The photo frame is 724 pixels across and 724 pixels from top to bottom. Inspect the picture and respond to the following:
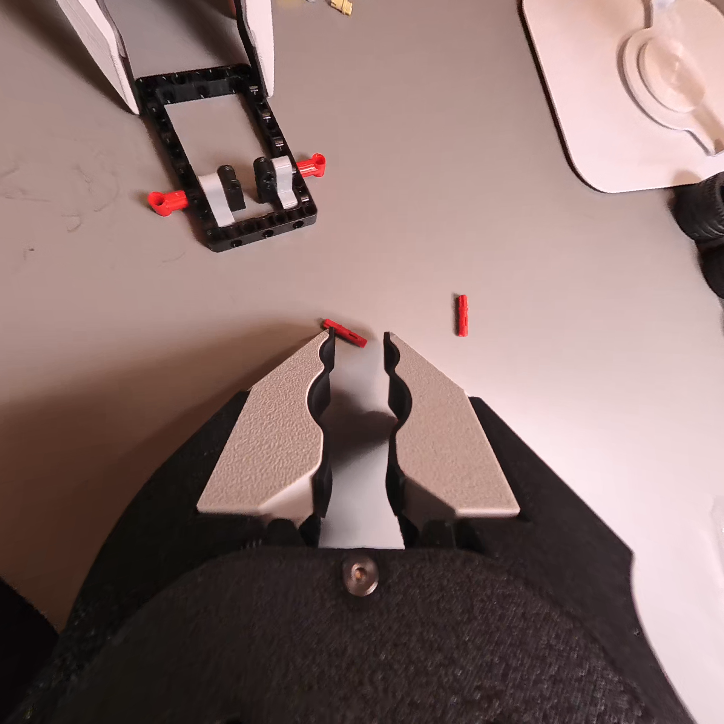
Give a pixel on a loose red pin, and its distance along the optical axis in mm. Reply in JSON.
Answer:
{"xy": [344, 332], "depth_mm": 155}

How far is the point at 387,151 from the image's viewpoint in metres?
0.18

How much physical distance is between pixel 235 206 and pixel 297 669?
16.4cm

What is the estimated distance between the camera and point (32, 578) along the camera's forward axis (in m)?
0.12

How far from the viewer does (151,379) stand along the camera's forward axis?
13.5cm

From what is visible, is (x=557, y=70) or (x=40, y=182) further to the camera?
(x=557, y=70)

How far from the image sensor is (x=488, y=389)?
6.83 inches

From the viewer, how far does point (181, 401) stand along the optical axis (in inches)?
5.40

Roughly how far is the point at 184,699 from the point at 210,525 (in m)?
0.03

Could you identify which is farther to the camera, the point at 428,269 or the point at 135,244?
the point at 428,269

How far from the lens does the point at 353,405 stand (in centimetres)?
15.5

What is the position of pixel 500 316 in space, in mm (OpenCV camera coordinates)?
(83, -27, 182)

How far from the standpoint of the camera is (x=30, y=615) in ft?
0.37

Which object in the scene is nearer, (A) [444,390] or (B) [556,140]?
(A) [444,390]

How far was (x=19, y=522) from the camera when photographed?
0.388ft

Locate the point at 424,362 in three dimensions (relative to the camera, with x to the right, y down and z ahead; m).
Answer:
(0.022, 0.000, 0.110)

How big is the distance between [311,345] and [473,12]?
269 mm

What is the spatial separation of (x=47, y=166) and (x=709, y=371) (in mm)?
405
